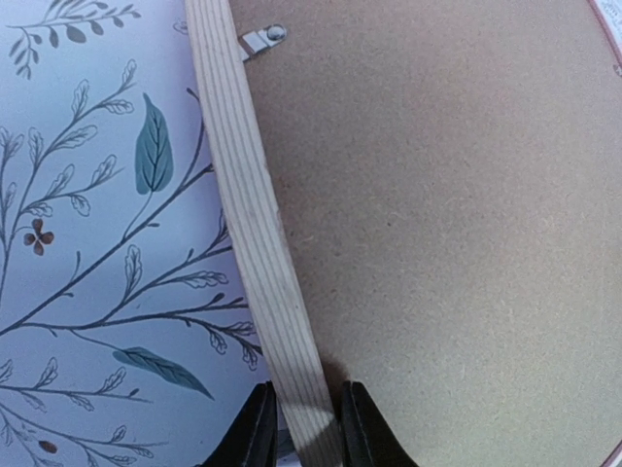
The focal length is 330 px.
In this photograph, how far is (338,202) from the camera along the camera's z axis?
4.09 inches

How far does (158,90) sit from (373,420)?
0.391 feet

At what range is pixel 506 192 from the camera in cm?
11.6

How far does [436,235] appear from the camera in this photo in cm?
10.8

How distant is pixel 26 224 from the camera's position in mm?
85

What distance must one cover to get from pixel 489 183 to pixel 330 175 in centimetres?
6.4

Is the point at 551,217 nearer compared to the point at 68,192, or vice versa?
the point at 68,192

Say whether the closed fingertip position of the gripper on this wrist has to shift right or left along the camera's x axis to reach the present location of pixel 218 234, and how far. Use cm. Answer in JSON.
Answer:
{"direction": "left", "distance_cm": 2.9}

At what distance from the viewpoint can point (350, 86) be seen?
0.11 metres

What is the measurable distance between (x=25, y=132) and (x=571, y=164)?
0.785 feet

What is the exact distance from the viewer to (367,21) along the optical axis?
4.36 inches

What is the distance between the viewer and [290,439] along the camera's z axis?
9.7 cm

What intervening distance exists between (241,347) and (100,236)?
0.06 m

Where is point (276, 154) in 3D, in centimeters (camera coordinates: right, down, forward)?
(-1.0, -2.3, 10.2)

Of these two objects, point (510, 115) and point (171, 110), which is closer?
point (171, 110)

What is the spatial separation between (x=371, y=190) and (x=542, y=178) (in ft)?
0.28

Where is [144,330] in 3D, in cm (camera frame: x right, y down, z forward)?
(-5.2, 3.2, 9.3)

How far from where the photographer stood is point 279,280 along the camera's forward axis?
0.09 m

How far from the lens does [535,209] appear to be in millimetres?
119

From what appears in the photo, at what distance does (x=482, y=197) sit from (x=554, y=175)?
5.2 centimetres

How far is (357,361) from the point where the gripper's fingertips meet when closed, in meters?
0.02

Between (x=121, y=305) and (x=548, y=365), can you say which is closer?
(x=121, y=305)

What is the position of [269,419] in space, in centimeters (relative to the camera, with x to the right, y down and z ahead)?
(-1.0, 5.2, 7.9)

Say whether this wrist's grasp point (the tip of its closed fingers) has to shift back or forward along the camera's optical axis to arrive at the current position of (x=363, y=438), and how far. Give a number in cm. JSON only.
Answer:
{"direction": "back", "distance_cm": 3.1}

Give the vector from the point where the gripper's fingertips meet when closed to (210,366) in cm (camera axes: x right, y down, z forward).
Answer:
(-3.2, -0.8, 0.4)
